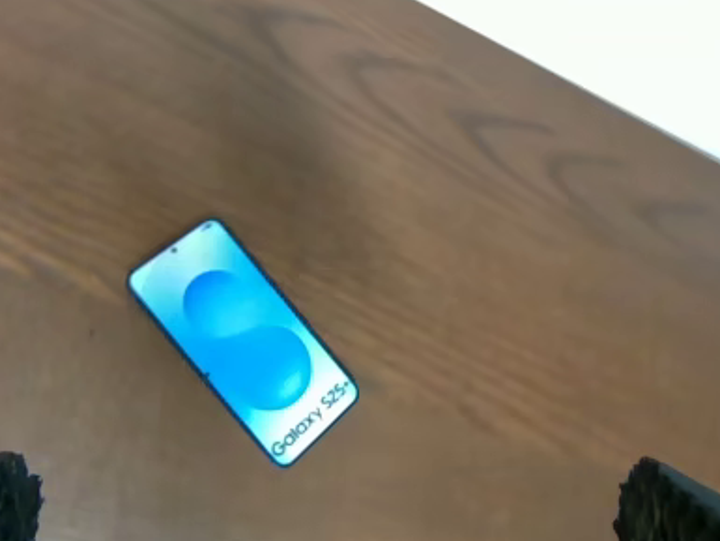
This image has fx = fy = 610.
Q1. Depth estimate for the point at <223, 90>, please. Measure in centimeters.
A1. Approx. 44.3 centimeters

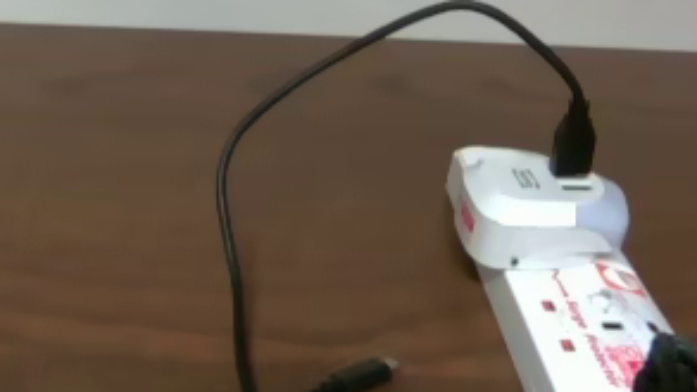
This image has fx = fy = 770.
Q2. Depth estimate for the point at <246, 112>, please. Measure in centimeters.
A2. Approx. 49.2 centimeters

